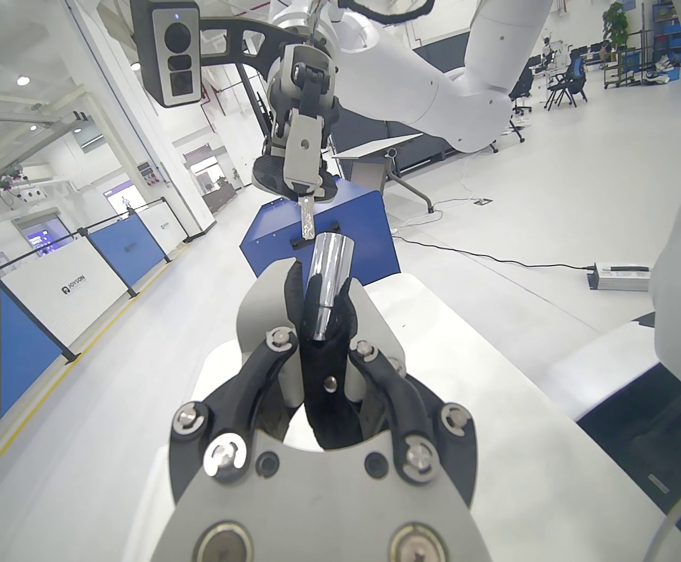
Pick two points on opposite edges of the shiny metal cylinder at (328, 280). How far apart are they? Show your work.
Physical span ≈ 5.3 cm
Edge pixels: (317, 340), (337, 232)
Apparent span = sqrt((337 - 317)^2 + (340 - 232)^2) = 110 px
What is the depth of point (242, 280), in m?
2.786
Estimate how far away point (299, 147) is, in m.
0.158
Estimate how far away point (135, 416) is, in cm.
150.9
